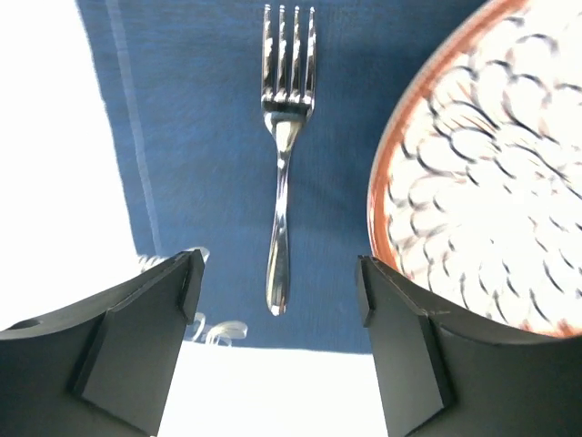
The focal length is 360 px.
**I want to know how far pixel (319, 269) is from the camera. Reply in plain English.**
The camera is 9.4 inches from pixel (319, 269).

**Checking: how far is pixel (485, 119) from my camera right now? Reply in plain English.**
6.8 inches from the camera.

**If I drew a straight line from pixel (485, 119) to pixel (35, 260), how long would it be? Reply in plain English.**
About 12.0 inches.

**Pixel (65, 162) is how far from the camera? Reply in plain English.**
I'd estimate 8.4 inches.

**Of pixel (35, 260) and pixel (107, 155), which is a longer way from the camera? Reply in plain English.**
My answer is pixel (35, 260).

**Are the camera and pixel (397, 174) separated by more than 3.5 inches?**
yep

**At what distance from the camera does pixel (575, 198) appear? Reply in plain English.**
Pixel (575, 198) sits about 7.5 inches away.

